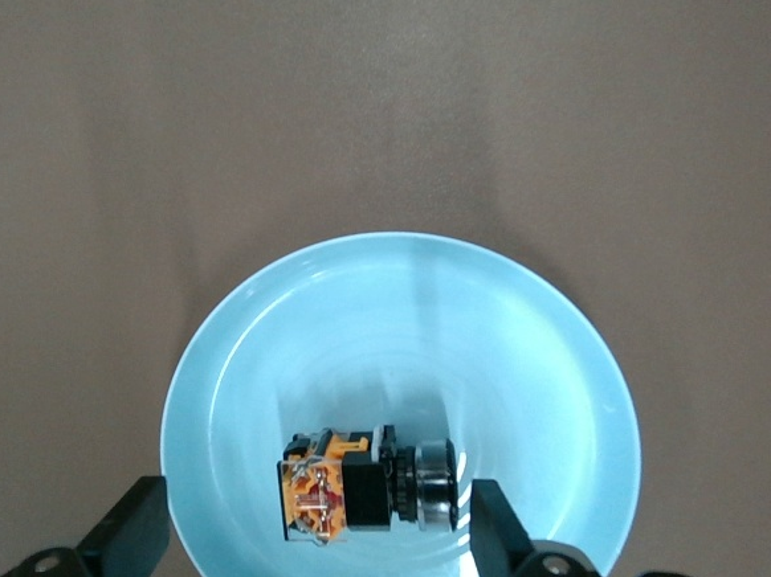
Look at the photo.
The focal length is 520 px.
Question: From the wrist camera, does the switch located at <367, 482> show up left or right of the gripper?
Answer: Going by the photo, right.

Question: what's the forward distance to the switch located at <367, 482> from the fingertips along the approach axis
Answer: 0.025 m forward.

